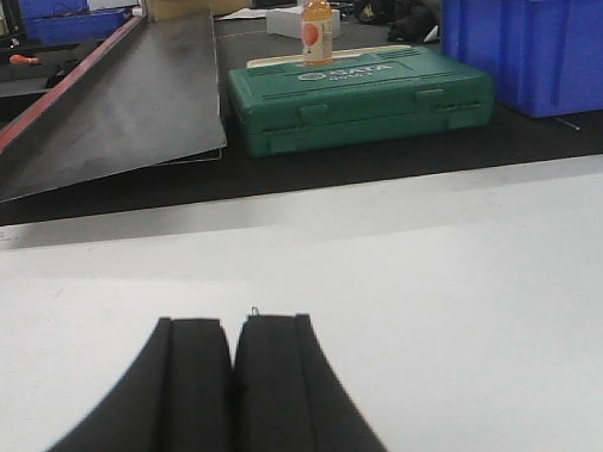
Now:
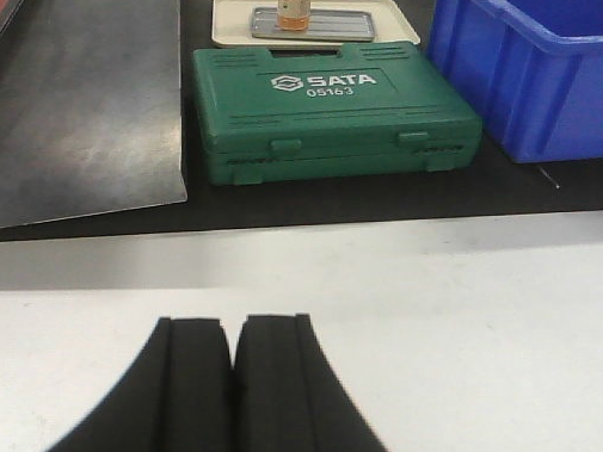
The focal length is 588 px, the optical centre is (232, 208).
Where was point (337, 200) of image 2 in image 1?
[368, 162]
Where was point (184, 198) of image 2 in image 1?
[223, 144]
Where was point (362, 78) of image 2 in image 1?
[379, 67]
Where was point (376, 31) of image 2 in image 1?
hidden
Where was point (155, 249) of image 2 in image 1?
[203, 211]
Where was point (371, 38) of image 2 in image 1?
hidden
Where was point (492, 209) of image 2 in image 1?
[518, 157]
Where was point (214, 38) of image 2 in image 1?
hidden
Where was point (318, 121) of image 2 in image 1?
[341, 90]
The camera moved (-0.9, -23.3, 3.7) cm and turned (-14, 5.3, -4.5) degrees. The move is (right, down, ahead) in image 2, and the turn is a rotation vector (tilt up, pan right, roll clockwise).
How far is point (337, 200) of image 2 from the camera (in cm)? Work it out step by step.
In image 1: (368, 162)
Lens distortion: small
Corrected for the turn = (368, 162) rotated by (14, -5.3, 4.5) degrees = (326, 23)
Parallax in y = 23 − 200 = -177 px
Pixels from centre = 23 − 208 = -185 px
Depth = (focal length × move down − pixels from centre × move ahead) / parallax = (588 × (-23.3) − (-185) × 3.7) / (-177) = (-13700.4 − (-684.5)) / (-177) = -13015.9 / (-177) = 73.5 cm
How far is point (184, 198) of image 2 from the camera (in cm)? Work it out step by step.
In image 1: (223, 144)
Lens distortion: small
Corrected for the turn = (223, 144) rotated by (14, -5.3, 4.5) degrees = (177, -12)
Parallax in y = -12 − 198 = -210 px
Pixels from centre = -12 − 208 = -220 px
Depth = (focal length × move down − pixels from centre × move ahead) / parallax = (588 × (-23.3) − (-220) × 3.7) / (-210) = (-13700.4 − (-814)) / (-210) = -12886.4 / (-210) = 61.4 cm
